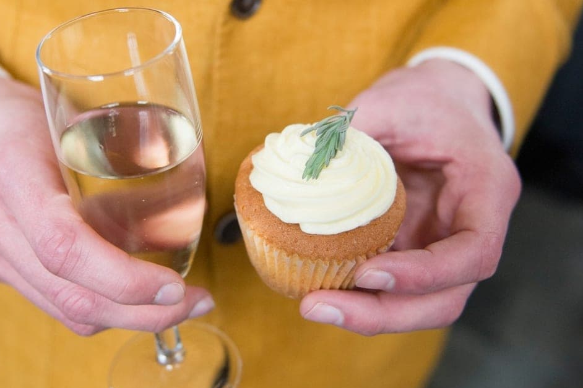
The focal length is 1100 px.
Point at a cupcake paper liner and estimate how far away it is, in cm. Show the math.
Location: (298, 267)
Opposite edges: (248, 257), (353, 277)
Apparent span = √((353 - 248)² + (277 - 257)²) = 107 px
Real span ≈ 4.6 cm
Distance = focal length × real span / apparent span = 1100 × 4.6 / 107 = 47.3 cm
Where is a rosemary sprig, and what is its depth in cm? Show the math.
Location: (326, 140)
Opposite edges: (306, 178), (343, 108)
Apparent span = √((343 - 306)² + (178 - 108)²) = 79 px
Real span ≈ 3.2 cm
Distance = focal length × real span / apparent span = 1100 × 3.2 / 79 = 44.6 cm
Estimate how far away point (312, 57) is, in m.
0.519
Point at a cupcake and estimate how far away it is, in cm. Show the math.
Location: (317, 204)
Opposite edges: (270, 286), (353, 110)
Apparent span = √((353 - 270)² + (286 - 110)²) = 195 px
Real span ≈ 8.1 cm
Distance = focal length × real span / apparent span = 1100 × 8.1 / 195 = 45.7 cm
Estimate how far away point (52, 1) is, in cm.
51.1
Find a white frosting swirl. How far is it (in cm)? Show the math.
Location: (332, 188)
Opposite edges: (250, 173), (397, 189)
Apparent span = √((397 - 250)² + (189 - 173)²) = 148 px
Real span ≈ 6.1 cm
Distance = focal length × real span / apparent span = 1100 × 6.1 / 148 = 45.3 cm
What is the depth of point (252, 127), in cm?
51.8
